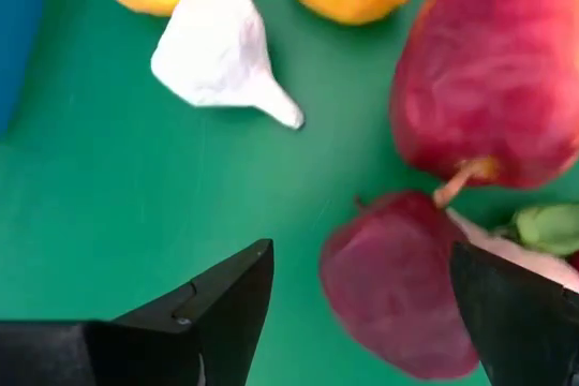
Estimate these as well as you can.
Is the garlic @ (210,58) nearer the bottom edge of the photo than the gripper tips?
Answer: No.
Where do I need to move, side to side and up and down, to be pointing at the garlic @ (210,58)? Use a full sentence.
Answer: The alignment correction needed for the garlic @ (210,58) in the gripper's own frame is 0.054 m to the left and 0.060 m up.
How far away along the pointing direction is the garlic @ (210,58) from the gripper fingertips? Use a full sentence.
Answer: The fingertips would draw level with the garlic @ (210,58) after a forward move of 0.053 m.
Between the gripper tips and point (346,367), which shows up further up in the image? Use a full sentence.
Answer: In the image, the gripper tips appear further up.
